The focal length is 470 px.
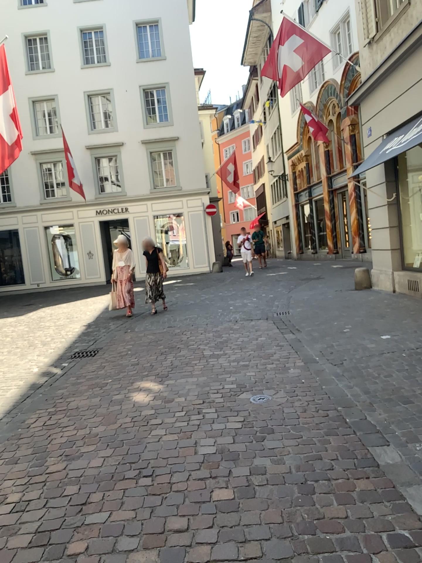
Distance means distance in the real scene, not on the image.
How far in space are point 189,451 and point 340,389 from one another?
156 cm

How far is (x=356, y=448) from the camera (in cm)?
288

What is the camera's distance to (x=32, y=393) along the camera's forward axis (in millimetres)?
4883

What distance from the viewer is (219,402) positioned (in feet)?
12.7

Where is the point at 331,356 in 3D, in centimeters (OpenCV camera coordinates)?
(125, 80, 493)

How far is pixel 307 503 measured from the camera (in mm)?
2326

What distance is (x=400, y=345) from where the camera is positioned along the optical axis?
4.96 m

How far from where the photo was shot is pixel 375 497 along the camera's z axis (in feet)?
7.71

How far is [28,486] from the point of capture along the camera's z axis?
2807 mm

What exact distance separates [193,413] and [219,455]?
78 centimetres

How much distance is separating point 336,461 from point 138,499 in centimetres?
114

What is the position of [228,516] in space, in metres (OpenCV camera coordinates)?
(0.08, 1.13, 2.26)

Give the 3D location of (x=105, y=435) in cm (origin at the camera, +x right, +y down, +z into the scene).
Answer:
(-76, 112, 340)

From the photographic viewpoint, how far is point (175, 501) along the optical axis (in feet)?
7.96

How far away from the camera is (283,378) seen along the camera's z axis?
4.39 meters
